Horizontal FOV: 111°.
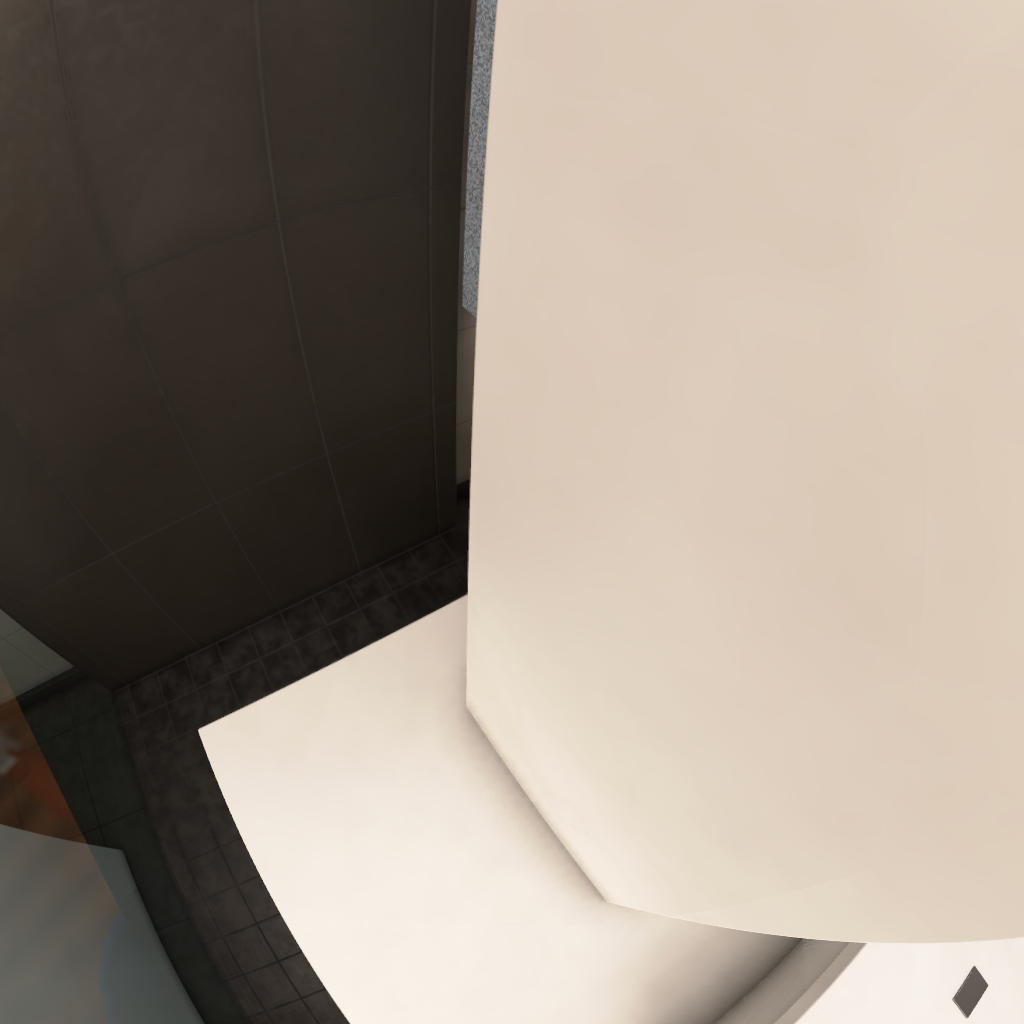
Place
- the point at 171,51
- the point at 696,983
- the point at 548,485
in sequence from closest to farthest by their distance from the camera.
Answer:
the point at 548,485 → the point at 696,983 → the point at 171,51

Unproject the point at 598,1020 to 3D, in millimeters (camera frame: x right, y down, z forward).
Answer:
(64, 378, 260)

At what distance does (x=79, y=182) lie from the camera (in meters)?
0.410

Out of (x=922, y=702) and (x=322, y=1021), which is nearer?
(x=922, y=702)

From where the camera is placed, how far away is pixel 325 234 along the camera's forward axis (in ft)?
2.287

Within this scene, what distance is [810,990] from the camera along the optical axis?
0.671 feet

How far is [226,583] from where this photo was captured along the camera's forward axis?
1.111 meters

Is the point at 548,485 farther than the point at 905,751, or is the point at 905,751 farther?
the point at 548,485

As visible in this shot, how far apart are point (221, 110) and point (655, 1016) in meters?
1.036

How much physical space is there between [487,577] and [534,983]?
32.6 cm

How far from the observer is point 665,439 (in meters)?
0.094

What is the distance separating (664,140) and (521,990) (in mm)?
458

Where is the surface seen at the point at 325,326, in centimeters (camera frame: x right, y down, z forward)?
(-31.6, -31.4, 82.1)

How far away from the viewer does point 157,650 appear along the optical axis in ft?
3.633

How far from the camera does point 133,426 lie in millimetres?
710

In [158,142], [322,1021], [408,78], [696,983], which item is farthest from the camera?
[322,1021]

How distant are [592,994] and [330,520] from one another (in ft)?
3.563

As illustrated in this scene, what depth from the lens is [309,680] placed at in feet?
1.357

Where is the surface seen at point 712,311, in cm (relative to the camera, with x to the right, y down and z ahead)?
(3.0, -3.0, 7.2)

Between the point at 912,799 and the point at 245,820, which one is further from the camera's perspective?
the point at 245,820

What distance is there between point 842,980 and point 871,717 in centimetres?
33.0

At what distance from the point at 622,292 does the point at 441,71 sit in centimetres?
79.5

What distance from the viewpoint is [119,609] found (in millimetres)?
941
